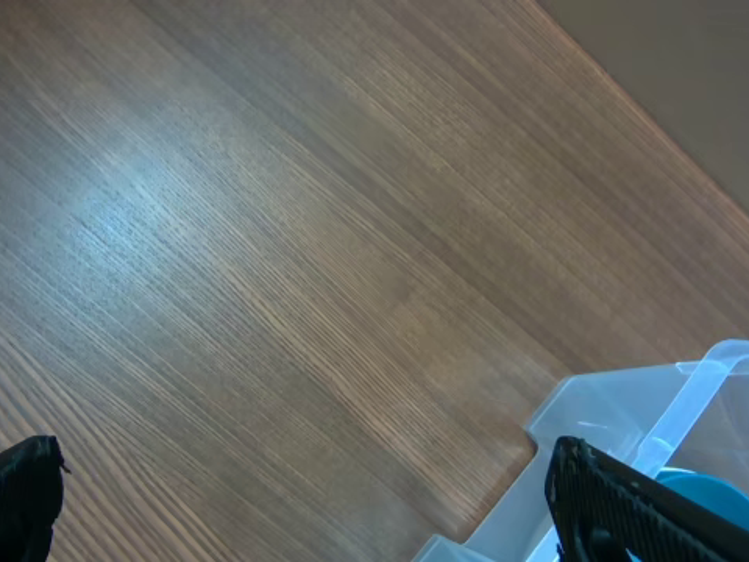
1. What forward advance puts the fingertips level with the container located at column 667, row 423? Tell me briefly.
Roughly 13.0 cm.
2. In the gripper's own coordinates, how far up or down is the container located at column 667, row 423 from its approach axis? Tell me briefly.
Go 10.7 cm down.
